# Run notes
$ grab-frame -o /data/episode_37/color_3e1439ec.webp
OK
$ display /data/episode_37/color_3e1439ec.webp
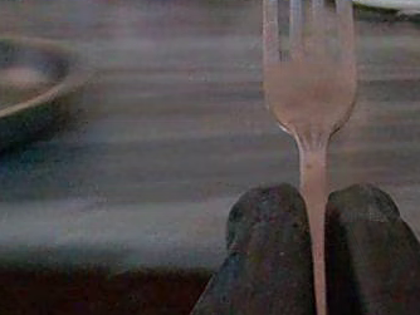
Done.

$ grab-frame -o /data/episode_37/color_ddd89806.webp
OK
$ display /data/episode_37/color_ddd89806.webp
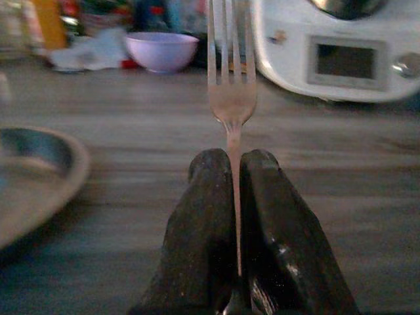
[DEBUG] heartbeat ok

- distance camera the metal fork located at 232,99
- 0.123 m.
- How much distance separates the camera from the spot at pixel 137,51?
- 0.493 m.
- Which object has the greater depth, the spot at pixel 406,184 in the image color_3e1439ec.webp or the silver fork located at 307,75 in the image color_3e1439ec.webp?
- The spot at pixel 406,184 in the image color_3e1439ec.webp.
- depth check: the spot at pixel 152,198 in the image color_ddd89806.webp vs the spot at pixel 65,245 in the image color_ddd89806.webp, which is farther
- The spot at pixel 152,198 in the image color_ddd89806.webp.
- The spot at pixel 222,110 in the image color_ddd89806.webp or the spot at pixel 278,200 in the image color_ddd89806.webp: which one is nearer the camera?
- The spot at pixel 278,200 in the image color_ddd89806.webp.
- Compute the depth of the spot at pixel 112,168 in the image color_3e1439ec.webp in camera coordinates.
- 0.246 m.
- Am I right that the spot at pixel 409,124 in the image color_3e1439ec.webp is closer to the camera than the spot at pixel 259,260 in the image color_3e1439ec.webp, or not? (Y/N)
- N.
